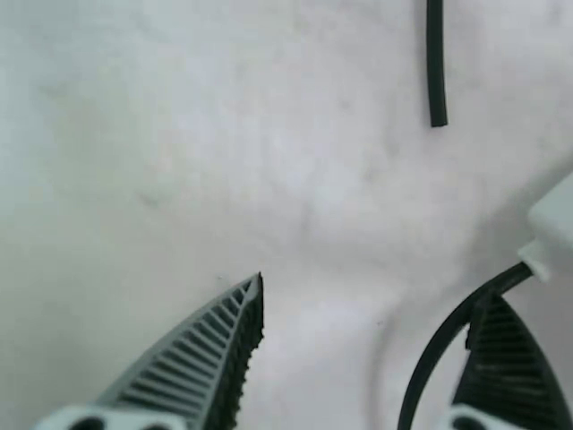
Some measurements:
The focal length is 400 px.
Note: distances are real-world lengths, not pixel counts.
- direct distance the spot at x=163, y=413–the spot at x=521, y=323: 8.4 centimeters.
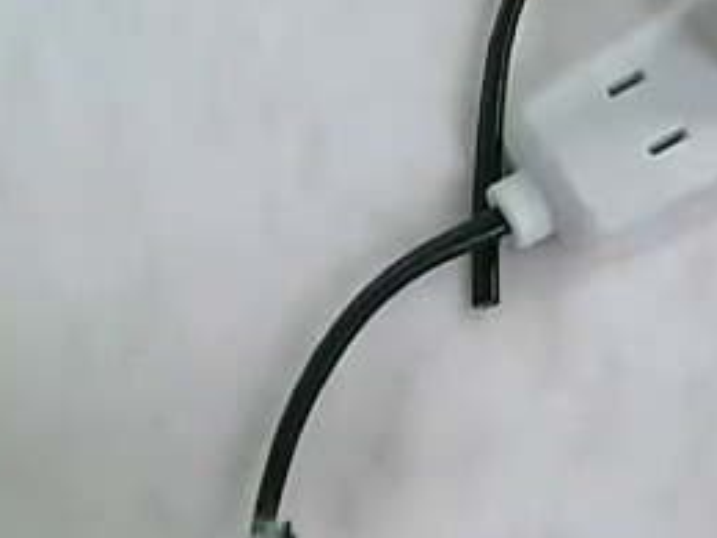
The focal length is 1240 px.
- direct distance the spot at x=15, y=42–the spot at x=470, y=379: 10.2 centimeters.
